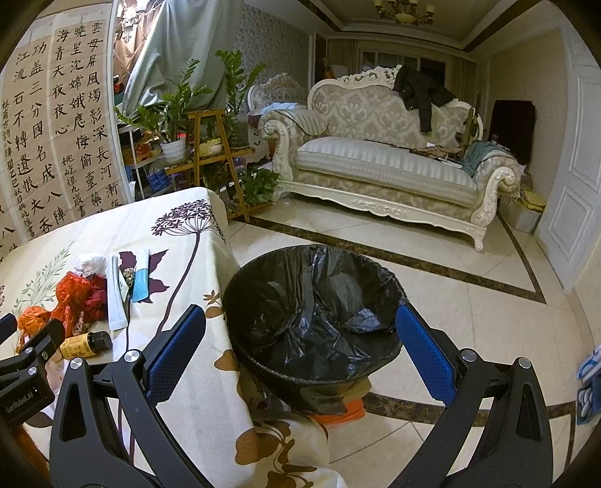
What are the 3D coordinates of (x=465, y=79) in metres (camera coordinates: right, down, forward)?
(3.393, -3.384, 2.956)

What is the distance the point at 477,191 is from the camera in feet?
3.70

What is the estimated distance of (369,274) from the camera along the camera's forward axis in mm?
395

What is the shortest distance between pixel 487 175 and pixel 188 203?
1.58 metres

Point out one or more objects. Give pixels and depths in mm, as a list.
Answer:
- black-lined trash bin (315, 311): 373 mm
- sofa (383, 165): 1319 mm

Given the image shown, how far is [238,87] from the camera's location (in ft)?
3.87

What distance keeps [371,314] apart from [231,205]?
1.36 meters

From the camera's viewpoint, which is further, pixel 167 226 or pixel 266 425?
pixel 167 226

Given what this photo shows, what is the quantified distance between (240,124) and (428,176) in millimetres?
1173

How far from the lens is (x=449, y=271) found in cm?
115.7

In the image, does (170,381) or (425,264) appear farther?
(425,264)

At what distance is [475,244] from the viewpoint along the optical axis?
128.8cm

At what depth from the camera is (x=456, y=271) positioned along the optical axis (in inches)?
45.36

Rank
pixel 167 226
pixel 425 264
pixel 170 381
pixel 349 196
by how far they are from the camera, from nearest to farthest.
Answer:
1. pixel 170 381
2. pixel 167 226
3. pixel 425 264
4. pixel 349 196

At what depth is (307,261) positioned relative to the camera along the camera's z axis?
0.42 meters

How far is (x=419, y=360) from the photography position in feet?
0.26

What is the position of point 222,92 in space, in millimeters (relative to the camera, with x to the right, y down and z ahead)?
(-588, -1122, 1405)

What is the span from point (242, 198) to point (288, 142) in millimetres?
508
